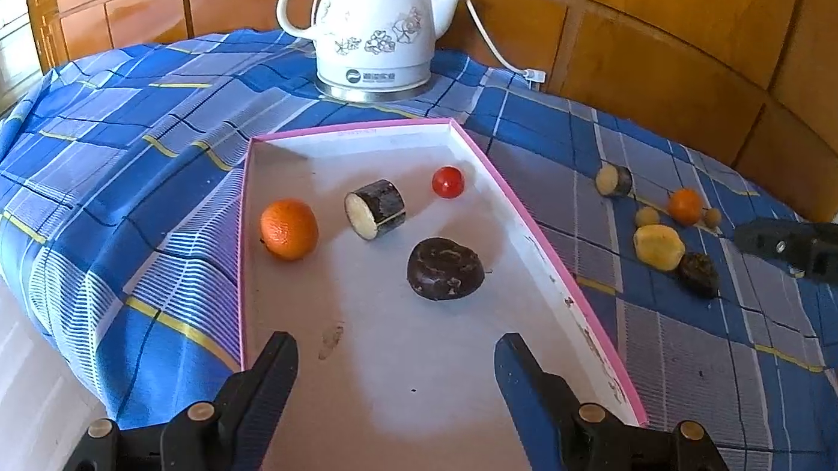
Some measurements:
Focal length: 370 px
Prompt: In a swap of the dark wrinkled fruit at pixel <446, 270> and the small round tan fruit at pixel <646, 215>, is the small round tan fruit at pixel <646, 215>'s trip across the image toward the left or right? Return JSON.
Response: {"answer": "left"}

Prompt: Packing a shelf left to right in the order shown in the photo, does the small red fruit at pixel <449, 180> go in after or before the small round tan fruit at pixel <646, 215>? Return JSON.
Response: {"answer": "before"}

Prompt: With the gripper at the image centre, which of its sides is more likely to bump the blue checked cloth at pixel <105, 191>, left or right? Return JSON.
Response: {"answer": "left"}

